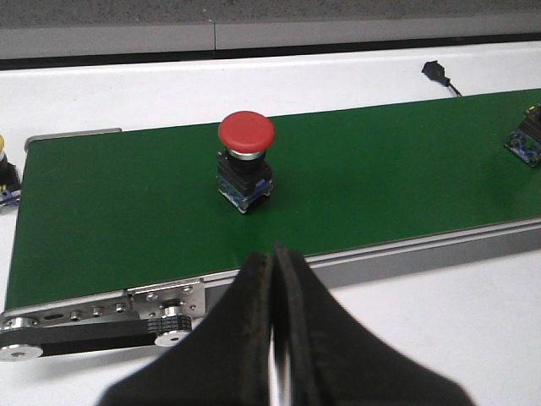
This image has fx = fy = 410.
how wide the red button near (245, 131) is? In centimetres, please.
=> 3.6
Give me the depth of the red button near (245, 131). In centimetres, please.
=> 26.6
